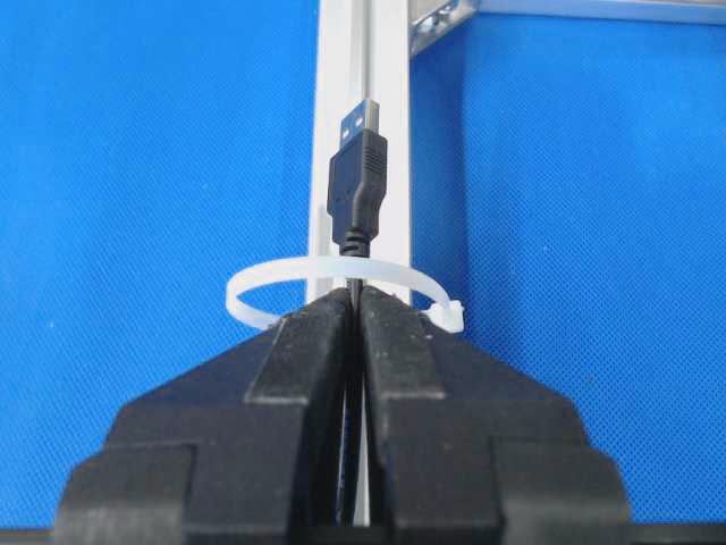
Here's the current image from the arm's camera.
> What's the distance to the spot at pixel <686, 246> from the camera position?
It's about 24.6 centimetres away.
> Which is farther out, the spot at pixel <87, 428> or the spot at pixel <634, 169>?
The spot at pixel <634, 169> is farther.
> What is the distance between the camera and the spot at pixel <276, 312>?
About 23.1 centimetres.
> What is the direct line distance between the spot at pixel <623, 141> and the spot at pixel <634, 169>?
Roughly 1.2 centimetres in a straight line.
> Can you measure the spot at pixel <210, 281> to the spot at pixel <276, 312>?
They're about 2.4 centimetres apart.
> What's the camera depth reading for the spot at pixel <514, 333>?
Its depth is about 23.1 centimetres.
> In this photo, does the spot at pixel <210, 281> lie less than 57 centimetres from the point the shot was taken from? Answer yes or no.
yes
